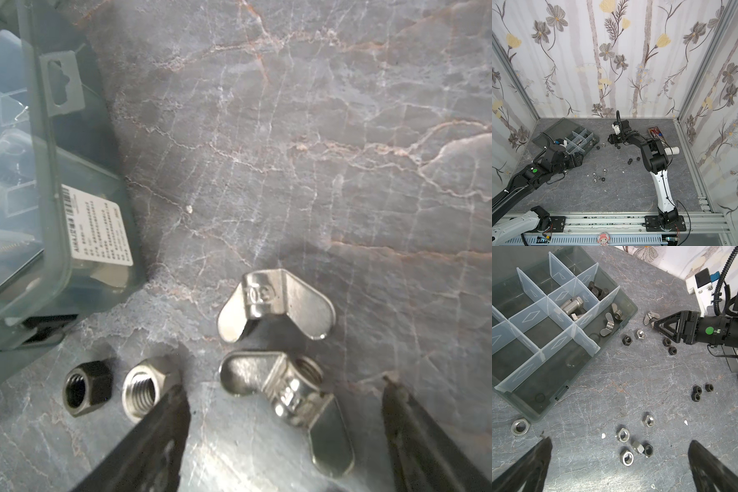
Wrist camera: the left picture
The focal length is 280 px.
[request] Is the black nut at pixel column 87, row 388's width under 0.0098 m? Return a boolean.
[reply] false
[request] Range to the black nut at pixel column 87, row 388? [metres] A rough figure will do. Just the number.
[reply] 0.14
